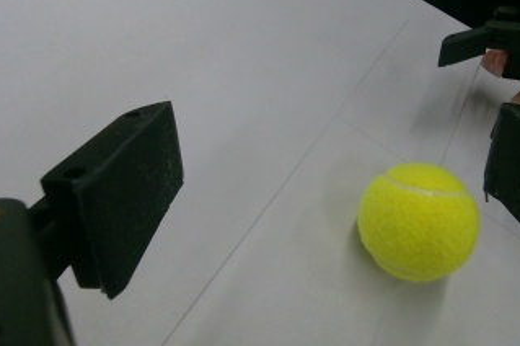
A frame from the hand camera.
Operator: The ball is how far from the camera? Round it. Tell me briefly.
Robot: The camera is separated from the ball by 18 cm.
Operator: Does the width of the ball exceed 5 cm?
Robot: yes
